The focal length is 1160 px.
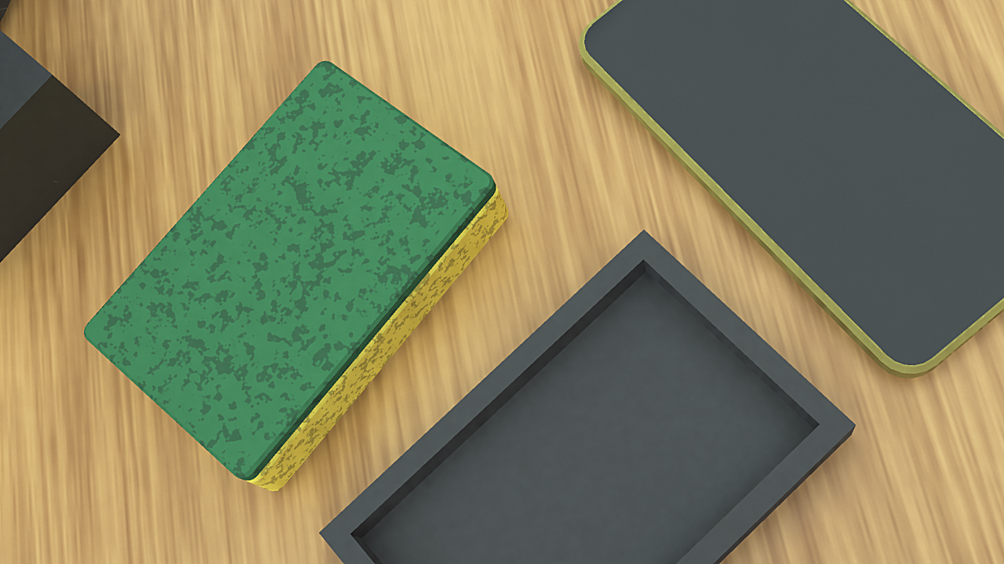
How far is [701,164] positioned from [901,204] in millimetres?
58

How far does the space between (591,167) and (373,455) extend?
111 millimetres

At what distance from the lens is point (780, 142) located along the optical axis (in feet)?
1.126

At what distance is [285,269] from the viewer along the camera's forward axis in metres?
0.341

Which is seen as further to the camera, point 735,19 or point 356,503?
point 735,19

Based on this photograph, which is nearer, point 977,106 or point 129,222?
point 977,106

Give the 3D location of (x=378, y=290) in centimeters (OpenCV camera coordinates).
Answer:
(-3.6, 0.2, 33.3)

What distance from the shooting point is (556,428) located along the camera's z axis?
33.4cm

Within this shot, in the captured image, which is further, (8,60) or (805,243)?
(8,60)

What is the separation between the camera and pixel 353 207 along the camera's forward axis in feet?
1.125

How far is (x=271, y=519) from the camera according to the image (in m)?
0.345

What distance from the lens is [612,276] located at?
33.4 cm

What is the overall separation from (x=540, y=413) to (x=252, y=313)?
0.089 meters

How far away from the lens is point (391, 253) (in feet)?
1.101

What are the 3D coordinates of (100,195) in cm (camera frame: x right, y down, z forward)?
(-13.6, -2.9, 39.3)

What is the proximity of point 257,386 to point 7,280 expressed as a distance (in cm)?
11.7

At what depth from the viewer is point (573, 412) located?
33.4 centimetres
